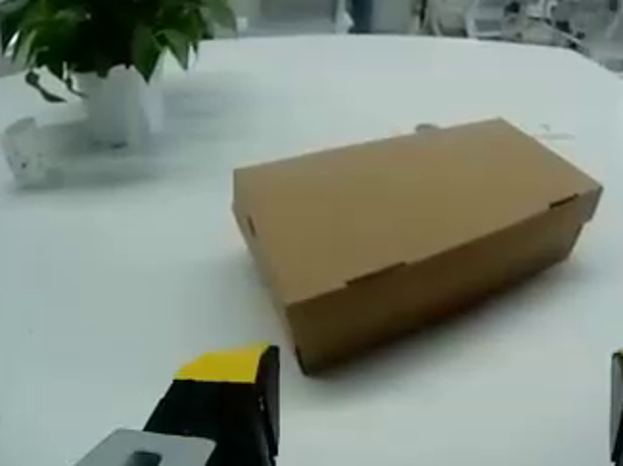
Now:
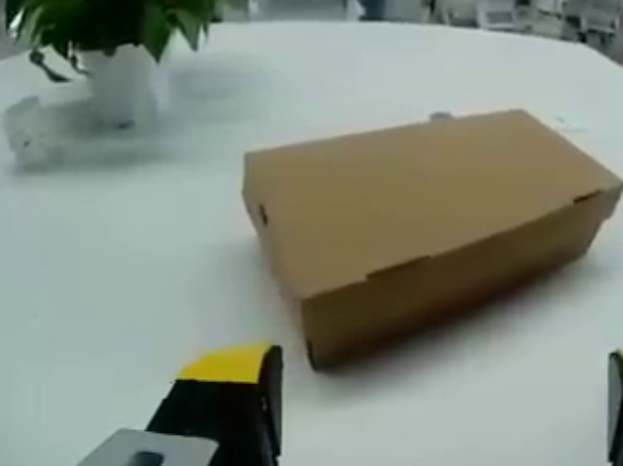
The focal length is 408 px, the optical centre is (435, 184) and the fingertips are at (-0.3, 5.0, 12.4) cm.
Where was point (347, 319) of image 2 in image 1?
[331, 327]
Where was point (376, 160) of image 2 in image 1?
[359, 173]
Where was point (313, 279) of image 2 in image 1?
[298, 287]
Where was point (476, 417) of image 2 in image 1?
[464, 416]
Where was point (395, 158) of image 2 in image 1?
[377, 170]
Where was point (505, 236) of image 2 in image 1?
[482, 242]
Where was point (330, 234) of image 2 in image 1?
[314, 245]
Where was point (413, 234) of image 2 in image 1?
[394, 242]
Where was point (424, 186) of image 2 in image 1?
[404, 197]
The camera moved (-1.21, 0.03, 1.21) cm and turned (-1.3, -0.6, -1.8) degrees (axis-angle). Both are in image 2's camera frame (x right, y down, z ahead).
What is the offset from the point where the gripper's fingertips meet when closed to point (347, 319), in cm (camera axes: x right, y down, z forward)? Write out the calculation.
In image 1: (331, 327)
Lens distortion: too large to triangulate
Estimated depth ≈ 23.6 cm
Right of the camera ≈ -5.4 cm
Down from the camera ≈ 8.2 cm
Offset = (right, down, depth) - fingertips = (-5.4, 8.2, 23.6) - (-0.3, 5.0, 12.4) = (-5.1, 3.2, 11.2) cm
Is that point where the fingertips would close? no
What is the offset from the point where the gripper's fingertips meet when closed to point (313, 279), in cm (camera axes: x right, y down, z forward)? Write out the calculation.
In image 1: (298, 287)
Lens distortion: too large to triangulate
Estimated depth ≈ 21.5 cm
Right of the camera ≈ -6.8 cm
Down from the camera ≈ 5.2 cm
Offset = (right, down, depth) - fingertips = (-6.8, 5.2, 21.5) - (-0.3, 5.0, 12.4) = (-6.5, 0.2, 9.1) cm
Is that point where the fingertips would close? no
